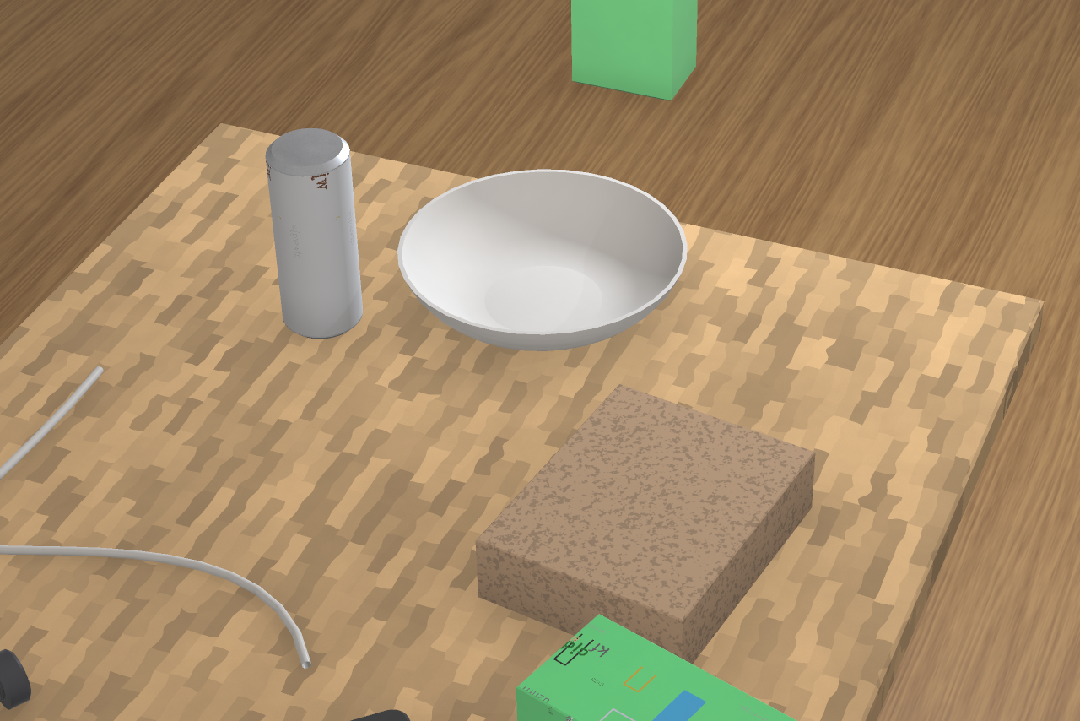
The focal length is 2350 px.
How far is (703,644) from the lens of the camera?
1298 millimetres

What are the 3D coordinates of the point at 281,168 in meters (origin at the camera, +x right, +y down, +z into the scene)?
(-0.161, -0.120, 1.461)

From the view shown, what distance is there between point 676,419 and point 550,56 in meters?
1.736

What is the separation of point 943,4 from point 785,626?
1.994 m

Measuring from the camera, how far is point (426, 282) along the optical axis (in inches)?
60.96

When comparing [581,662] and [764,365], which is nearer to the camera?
[581,662]

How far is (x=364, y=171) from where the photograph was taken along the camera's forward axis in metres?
1.699

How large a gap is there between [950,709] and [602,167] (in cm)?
96.3

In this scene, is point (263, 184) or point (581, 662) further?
point (263, 184)

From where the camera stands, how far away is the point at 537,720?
1.185m

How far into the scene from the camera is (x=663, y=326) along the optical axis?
5.061 ft

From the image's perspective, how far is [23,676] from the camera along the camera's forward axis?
49.68 inches

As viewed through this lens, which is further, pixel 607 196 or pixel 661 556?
pixel 607 196

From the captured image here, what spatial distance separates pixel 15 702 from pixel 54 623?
0.075m

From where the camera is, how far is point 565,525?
1320 mm

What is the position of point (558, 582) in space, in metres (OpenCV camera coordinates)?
(0.010, 0.122, 1.294)

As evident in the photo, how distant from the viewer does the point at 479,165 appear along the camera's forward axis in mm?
2869

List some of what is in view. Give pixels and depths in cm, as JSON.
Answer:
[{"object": "box", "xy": [646, 523], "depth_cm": 132.0}]
